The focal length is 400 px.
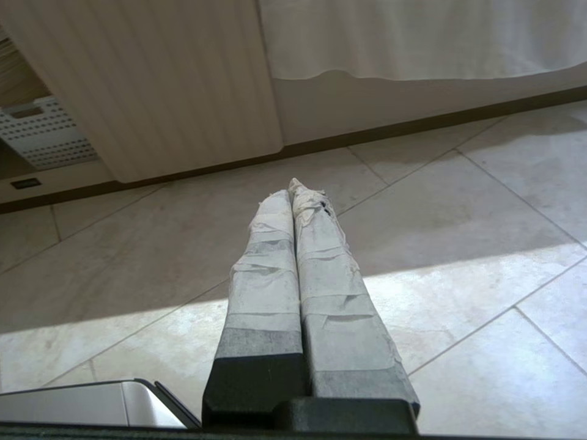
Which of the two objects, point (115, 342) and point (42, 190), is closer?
point (115, 342)

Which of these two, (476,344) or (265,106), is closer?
(476,344)

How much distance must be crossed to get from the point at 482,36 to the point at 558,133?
330 millimetres

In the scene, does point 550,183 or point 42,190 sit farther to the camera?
point 42,190

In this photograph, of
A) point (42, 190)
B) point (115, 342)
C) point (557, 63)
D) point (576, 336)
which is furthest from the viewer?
point (42, 190)

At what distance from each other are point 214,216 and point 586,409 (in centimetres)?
74.2

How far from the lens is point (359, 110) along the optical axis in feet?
2.87

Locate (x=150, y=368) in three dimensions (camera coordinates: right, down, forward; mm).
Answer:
(-270, 281, 719)

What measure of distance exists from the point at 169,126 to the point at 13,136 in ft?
1.29

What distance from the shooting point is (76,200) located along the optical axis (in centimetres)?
99.4

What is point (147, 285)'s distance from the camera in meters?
0.82

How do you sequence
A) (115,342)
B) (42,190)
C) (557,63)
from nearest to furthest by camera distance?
(115,342), (557,63), (42,190)

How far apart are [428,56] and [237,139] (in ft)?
1.36

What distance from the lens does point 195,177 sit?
38.65 inches

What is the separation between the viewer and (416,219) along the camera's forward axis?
2.737 ft

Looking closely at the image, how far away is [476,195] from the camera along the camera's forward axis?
0.85 metres

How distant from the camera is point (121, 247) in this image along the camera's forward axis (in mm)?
890

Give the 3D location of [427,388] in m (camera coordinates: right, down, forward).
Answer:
(0.215, 0.274, 0.653)

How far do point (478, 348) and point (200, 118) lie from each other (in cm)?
67.4

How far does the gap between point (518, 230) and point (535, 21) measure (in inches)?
15.25

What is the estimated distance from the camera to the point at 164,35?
0.65 metres

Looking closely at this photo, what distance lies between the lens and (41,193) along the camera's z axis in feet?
3.10

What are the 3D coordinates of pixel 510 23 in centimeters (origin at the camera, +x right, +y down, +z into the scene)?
(39.5, -36.0, 74.8)
